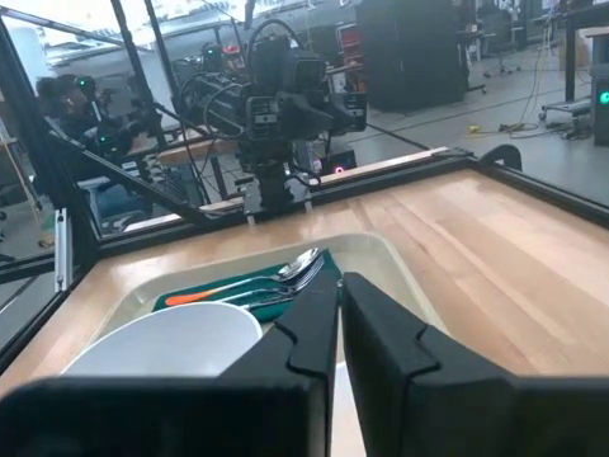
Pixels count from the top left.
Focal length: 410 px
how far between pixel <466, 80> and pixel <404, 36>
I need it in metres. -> The distance is about 0.89 m.
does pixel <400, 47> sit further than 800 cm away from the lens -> No
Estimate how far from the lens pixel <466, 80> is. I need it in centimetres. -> Estimated at 463 cm.
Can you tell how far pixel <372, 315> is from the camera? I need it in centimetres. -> Approximately 8 cm.
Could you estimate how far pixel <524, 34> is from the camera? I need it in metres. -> I'd say 4.60 m.
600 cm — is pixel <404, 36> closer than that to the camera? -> Yes
